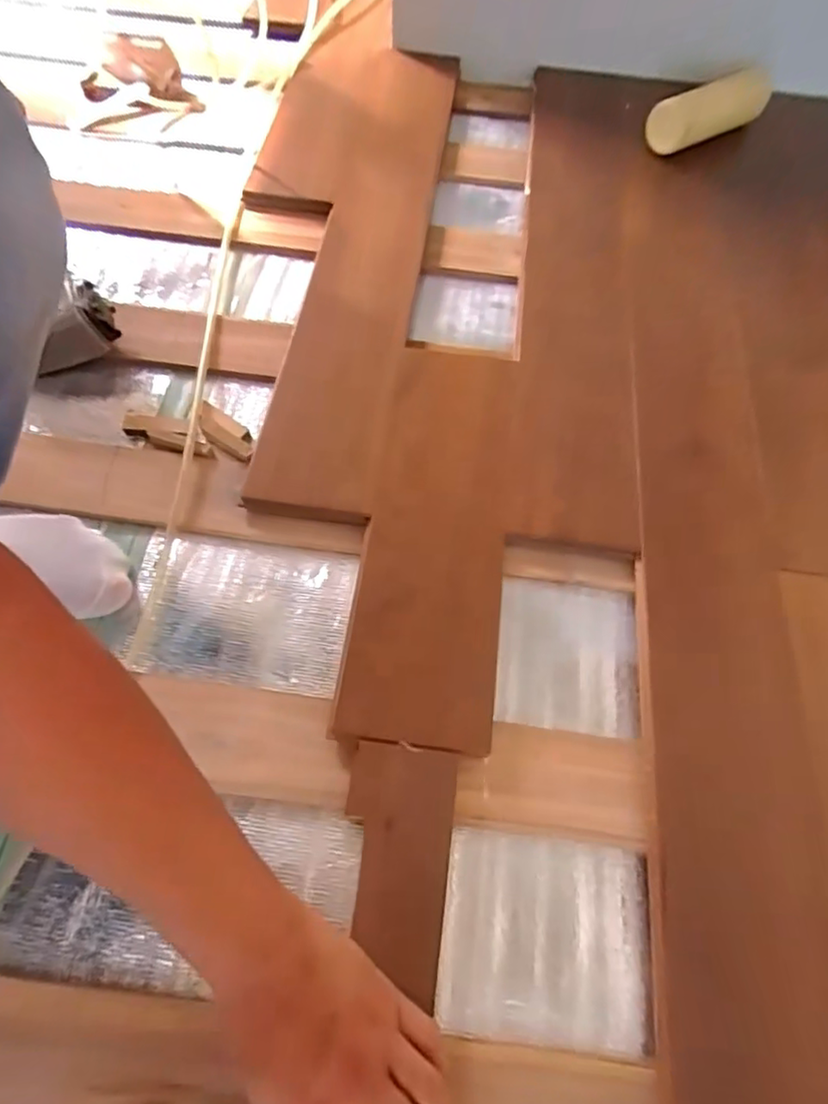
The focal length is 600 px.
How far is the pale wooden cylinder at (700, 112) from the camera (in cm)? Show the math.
Endpoints: (644, 137), (771, 86)
Physical size: about 19.5 cm
Apparent size = sqrt((771 - 644)^2 + (137 - 86)^2) = 137 px
Distance from the camera = focal length * physical size / apparent size = 600 * 19.5 / 137 = 85.4 cm
